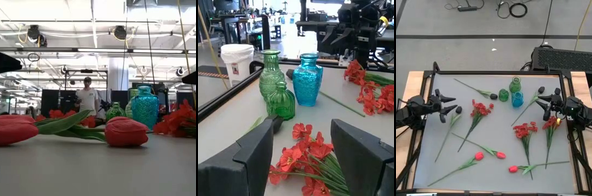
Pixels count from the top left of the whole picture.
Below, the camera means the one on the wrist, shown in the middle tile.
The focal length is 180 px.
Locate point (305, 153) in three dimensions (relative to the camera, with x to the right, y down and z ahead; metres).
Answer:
(0.013, 0.086, 0.271)

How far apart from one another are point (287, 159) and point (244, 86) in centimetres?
36.5

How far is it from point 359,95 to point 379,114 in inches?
3.82

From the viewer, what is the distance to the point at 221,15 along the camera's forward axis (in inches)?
129.34

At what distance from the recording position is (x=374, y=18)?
59.2cm

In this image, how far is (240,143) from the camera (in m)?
0.072

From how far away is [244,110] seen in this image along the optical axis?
44.1cm

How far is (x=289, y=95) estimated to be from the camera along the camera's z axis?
403 mm

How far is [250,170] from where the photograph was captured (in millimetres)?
62

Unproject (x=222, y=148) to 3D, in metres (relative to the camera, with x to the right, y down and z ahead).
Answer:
(-0.137, 0.094, 0.318)

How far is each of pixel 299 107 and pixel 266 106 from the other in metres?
0.089

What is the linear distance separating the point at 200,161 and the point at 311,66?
30.6cm

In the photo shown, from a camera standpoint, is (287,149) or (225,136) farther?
(225,136)

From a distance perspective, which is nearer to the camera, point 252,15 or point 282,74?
point 282,74

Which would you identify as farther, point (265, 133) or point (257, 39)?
point (257, 39)

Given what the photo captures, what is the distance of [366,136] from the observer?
0.080m

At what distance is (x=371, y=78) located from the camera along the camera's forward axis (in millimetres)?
613
